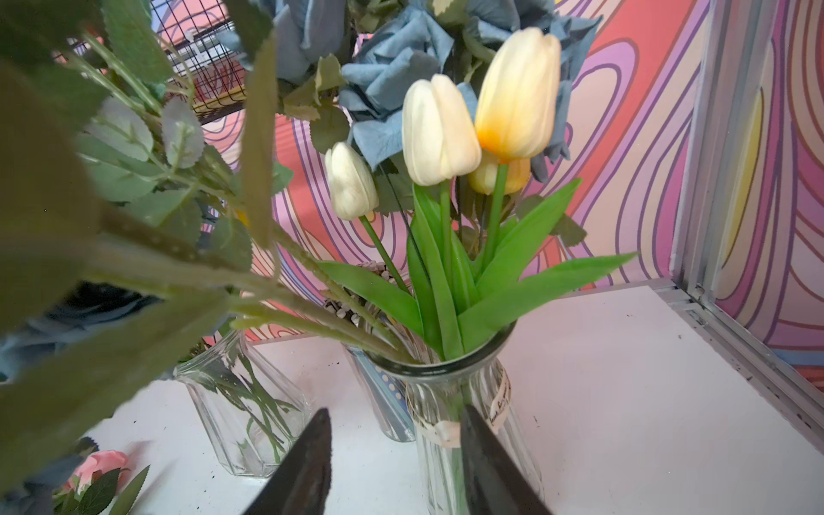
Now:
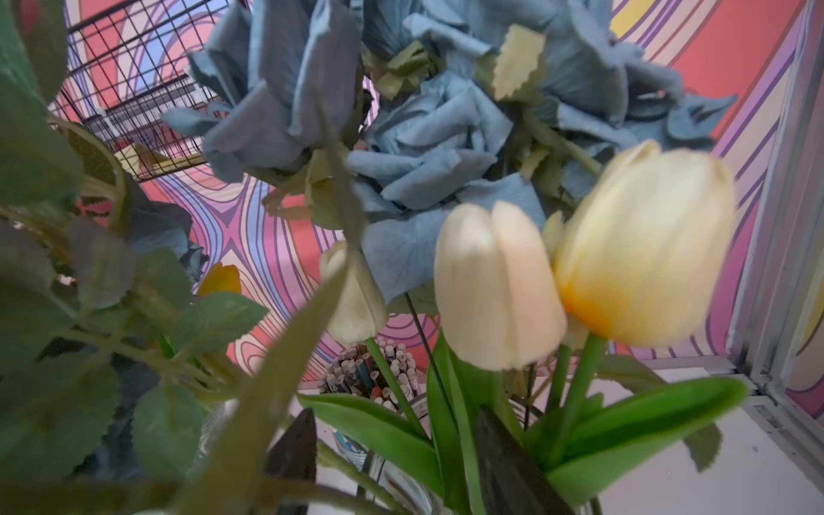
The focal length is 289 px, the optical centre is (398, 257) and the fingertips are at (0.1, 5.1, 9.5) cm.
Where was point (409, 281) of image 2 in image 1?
[387, 153]
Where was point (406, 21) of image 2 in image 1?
out of view
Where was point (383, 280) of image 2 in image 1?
[368, 154]
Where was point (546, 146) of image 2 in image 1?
[480, 59]
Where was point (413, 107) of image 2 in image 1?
[385, 31]
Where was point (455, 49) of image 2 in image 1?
out of view
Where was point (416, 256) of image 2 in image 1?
[392, 140]
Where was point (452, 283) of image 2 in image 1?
[410, 128]
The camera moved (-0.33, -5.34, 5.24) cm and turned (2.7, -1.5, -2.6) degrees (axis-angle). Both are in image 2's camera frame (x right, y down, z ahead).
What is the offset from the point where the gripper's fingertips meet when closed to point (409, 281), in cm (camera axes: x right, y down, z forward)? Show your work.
Match in image 1: (387, 153)
Lens distortion: small, but non-square pixels can throw off triangulation
Estimated depth: about 10.1 cm
Right of the camera = (x - centre x) * depth / focal length = (409 - 398) * 10.1 / 289 = 0.4 cm
Down from the camera = (y - centre y) * depth / focal length = (281 - 257) * 10.1 / 289 = 0.8 cm
Offset = (right, down, depth) - fingertips = (0.4, 0.8, 10.1) - (0.1, 5.1, 9.5) = (0.3, -4.3, 0.6) cm
Between the fingers? no
